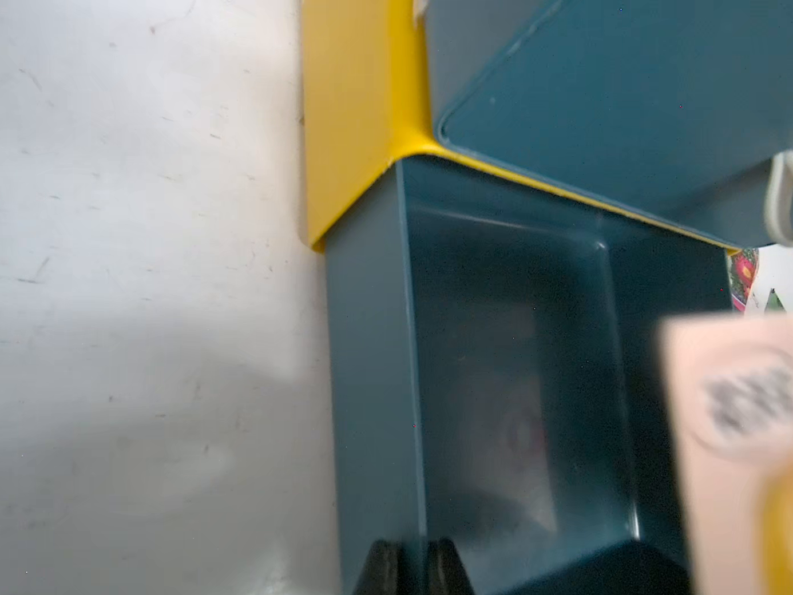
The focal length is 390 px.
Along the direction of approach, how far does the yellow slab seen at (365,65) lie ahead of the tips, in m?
0.04 meters

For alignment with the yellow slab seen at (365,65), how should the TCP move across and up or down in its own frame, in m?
Left by 0.01 meters, up by 0.10 meters

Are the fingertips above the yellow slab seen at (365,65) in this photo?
No

